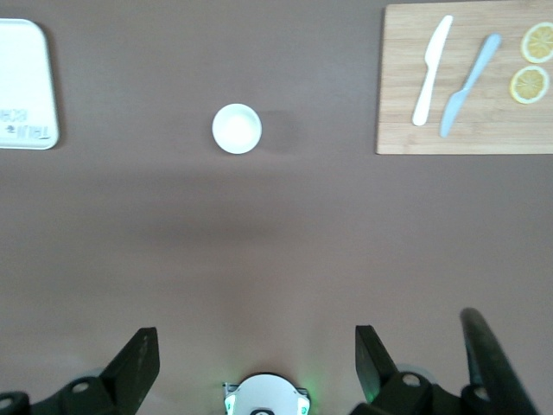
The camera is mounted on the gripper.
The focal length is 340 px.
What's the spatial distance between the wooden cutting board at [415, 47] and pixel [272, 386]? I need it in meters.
roughly 0.705 meters
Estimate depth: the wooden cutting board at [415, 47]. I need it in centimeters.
The camera is 54.2 centimeters from the wooden cutting board at [415, 47].
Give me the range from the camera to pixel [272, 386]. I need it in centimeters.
The depth is 71.2 centimeters.
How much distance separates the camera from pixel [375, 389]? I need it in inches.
Pixel [375, 389] sits about 4.6 inches away.
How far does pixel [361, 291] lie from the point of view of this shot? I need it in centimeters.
Maybe 66.9 centimeters.
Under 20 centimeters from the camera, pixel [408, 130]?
No.
